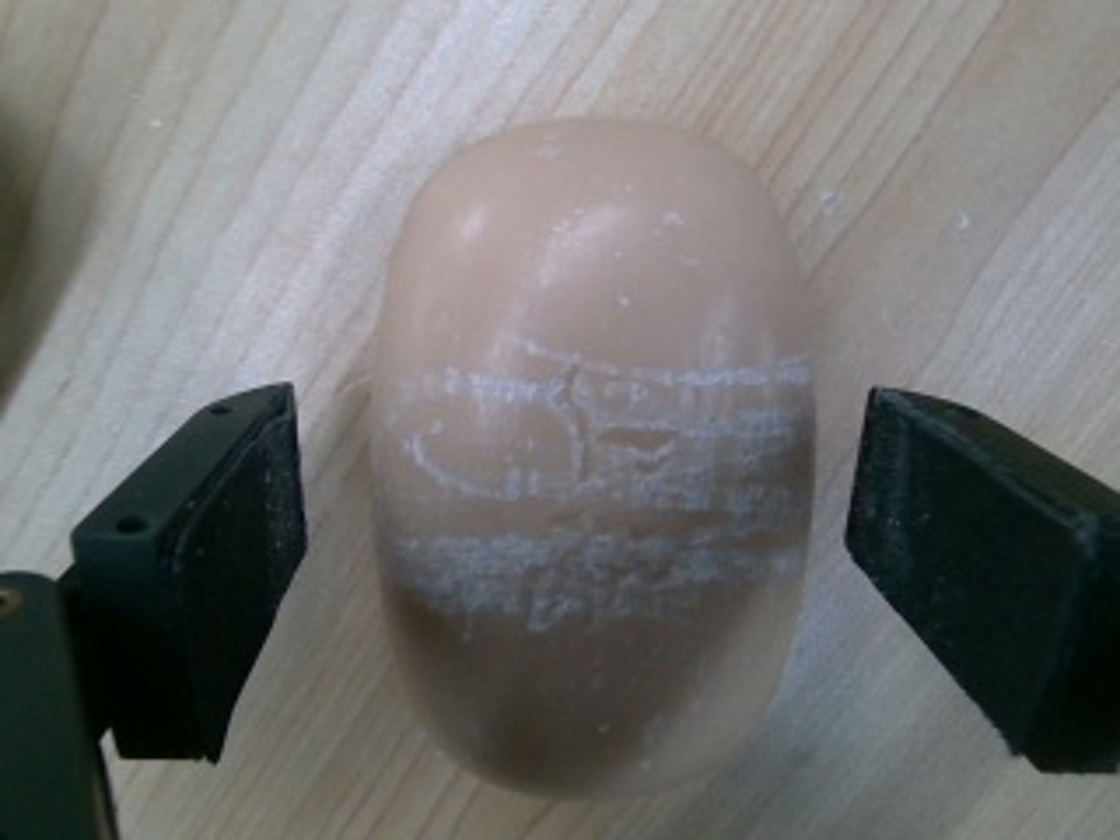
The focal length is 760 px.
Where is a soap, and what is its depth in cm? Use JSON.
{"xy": [593, 446], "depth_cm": 7.7}
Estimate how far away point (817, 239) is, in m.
0.113
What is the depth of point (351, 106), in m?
0.111
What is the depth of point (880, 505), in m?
0.090
